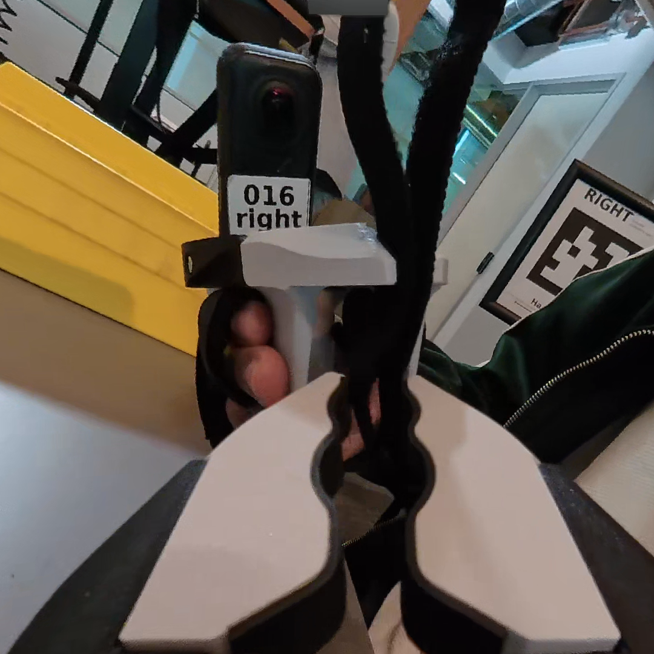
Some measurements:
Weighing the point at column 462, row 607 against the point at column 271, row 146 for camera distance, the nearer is the point at column 462, row 607.
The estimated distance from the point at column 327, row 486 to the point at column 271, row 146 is 18.9 cm.
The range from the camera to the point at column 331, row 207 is 359.5 cm.
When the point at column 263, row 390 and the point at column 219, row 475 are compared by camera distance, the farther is the point at column 263, row 390.
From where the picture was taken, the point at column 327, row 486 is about 9.3 cm away.
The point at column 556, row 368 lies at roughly 35.3 cm from the camera.
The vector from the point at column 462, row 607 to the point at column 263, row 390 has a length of 10.2 cm.
